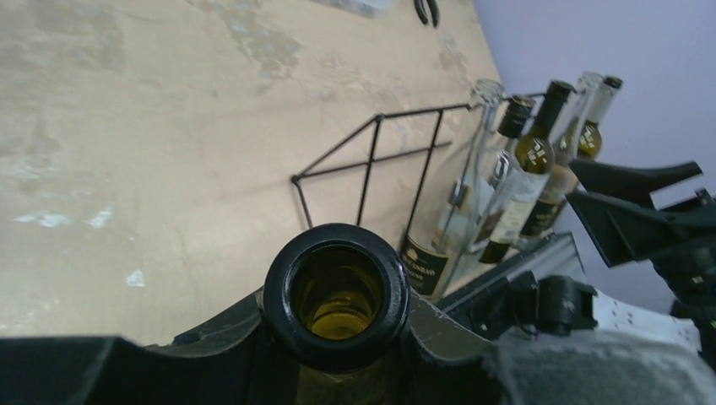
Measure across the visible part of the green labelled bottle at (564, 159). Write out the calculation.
Physical size ≈ 27.9 cm
Opposite edges: (534, 241), (597, 73)
Apparent size = √((597 - 534)² + (241 - 73)²) = 179 px
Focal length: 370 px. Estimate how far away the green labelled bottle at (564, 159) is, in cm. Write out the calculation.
Depth = focal length × physical size / apparent size = 370 × 27.9 / 179 = 57.7 cm
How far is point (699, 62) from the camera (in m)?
0.598
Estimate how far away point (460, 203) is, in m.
0.428
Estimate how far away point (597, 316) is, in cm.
54.2
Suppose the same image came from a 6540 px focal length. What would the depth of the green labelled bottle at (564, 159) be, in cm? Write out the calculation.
Depth = focal length × physical size / apparent size = 6540 × 27.9 / 179 = 1019.4 cm
